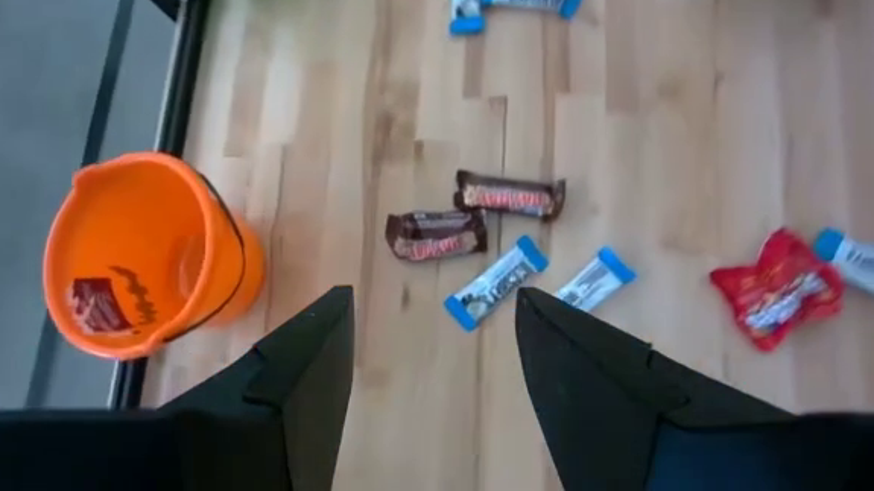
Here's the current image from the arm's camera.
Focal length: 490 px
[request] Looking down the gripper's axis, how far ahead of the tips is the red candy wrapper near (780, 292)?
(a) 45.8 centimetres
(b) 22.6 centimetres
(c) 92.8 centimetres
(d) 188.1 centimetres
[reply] (b) 22.6 centimetres
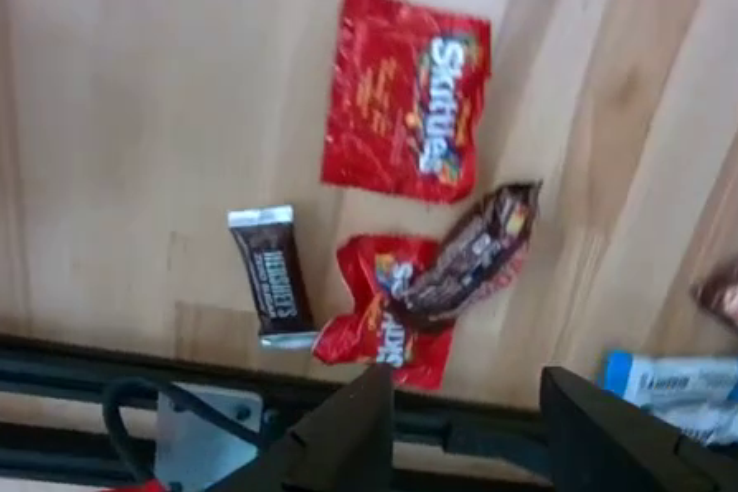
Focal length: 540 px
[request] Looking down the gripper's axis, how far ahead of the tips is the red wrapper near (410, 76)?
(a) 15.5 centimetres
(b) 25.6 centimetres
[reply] (a) 15.5 centimetres
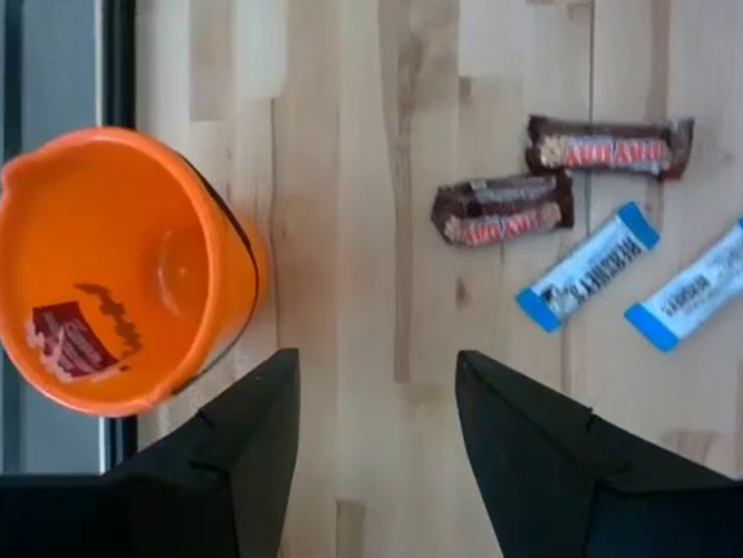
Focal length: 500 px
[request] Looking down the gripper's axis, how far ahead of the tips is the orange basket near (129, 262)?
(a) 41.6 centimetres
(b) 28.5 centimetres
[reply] (b) 28.5 centimetres
